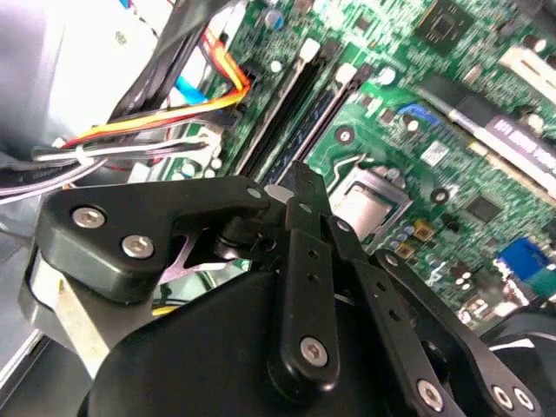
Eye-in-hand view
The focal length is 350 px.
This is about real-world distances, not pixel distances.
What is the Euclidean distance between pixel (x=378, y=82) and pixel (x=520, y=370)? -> 17.6cm
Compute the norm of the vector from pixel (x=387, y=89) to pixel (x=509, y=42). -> 6.1cm
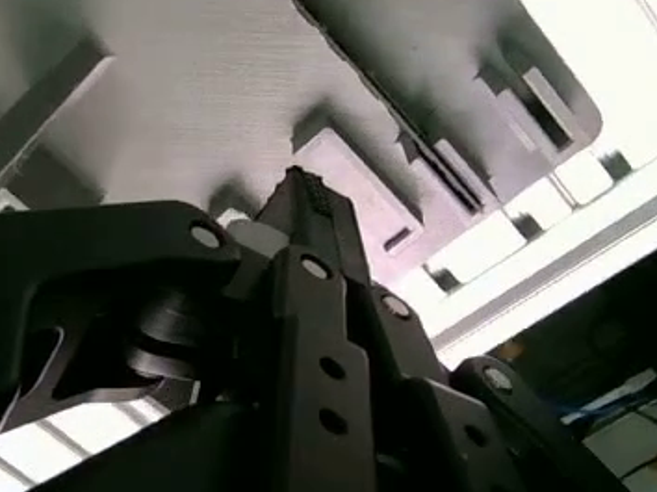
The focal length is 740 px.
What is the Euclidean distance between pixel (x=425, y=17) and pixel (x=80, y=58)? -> 11.7cm
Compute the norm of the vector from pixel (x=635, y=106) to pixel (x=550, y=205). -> 4.7cm
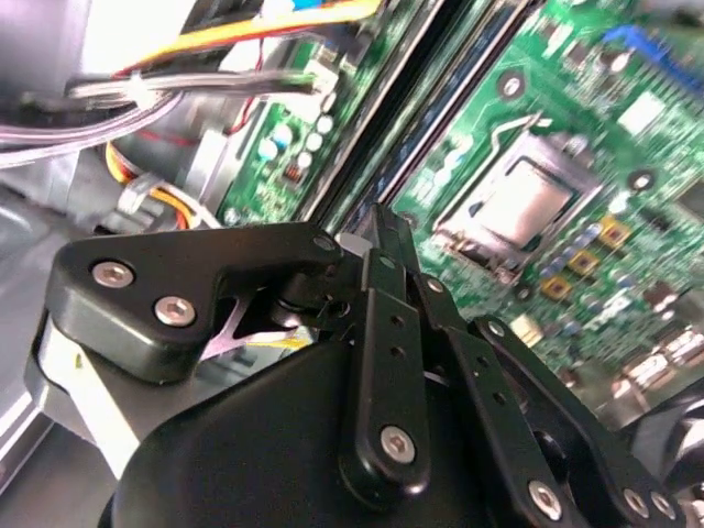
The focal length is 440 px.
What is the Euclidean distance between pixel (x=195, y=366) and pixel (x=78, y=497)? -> 17.2cm
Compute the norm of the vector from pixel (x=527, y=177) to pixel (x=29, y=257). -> 19.5cm
